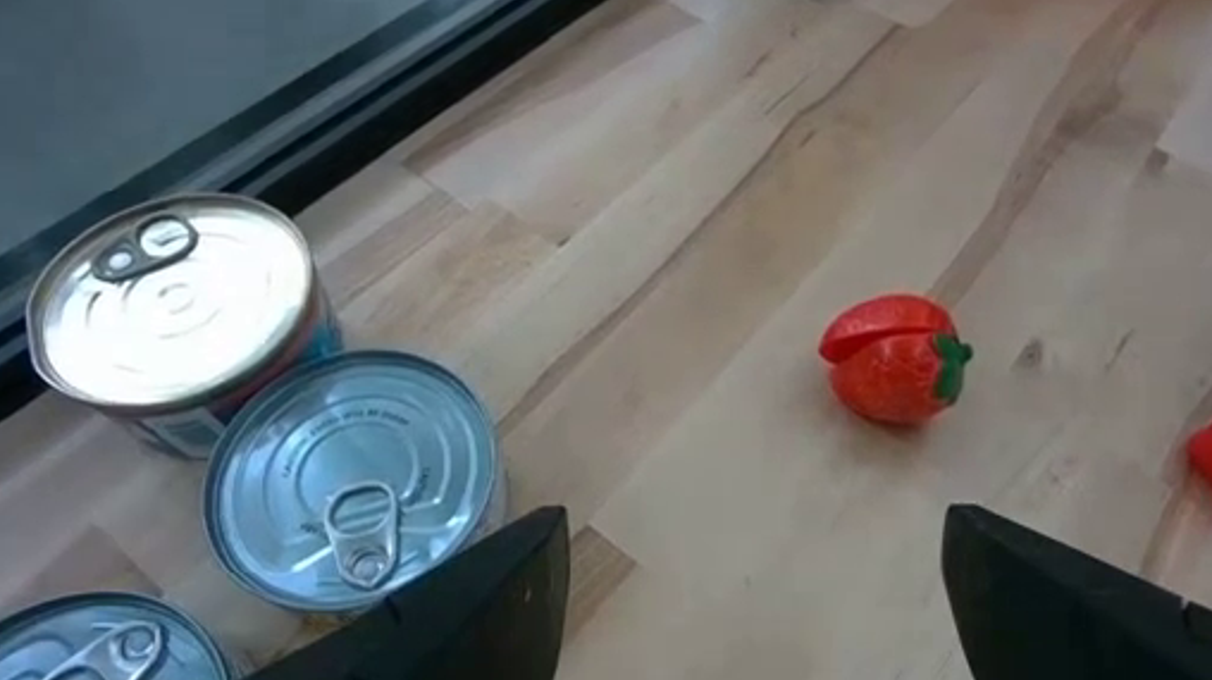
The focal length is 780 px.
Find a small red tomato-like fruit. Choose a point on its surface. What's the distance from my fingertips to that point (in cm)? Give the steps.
Where the fingertips would meet: pixel (763, 534), depth ≈ 11.0 cm
Small red tomato-like fruit: pixel (900, 311), depth ≈ 26.6 cm
Ahead = object depth - fingertip depth = 26.6 - 11.0 = 15.6 cm
Right of the fingertips ≈ 6.2 cm
Down from the fingertips ≈ -4.9 cm
Straight-line distance = √(ahead² + right² + down²) = √(15.6² + 6.2² + (-4.9)²) = 17.5 cm
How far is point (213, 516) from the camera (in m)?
0.221
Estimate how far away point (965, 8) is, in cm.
42.2
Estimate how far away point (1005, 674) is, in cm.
8.9
